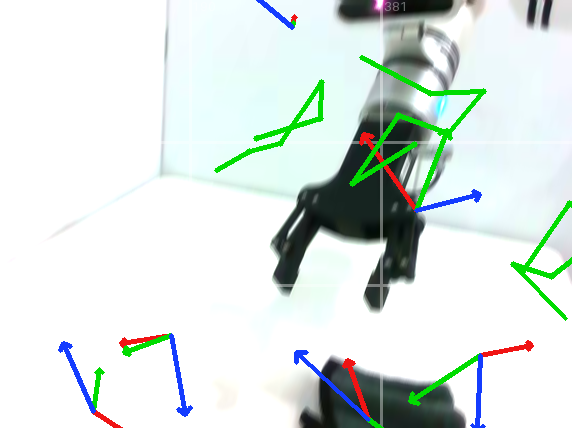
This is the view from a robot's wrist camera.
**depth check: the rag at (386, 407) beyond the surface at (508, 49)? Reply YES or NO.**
NO

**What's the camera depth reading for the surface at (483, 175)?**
86.6 centimeters

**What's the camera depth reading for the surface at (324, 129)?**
89.4 centimeters

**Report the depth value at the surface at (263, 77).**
89.0 centimeters

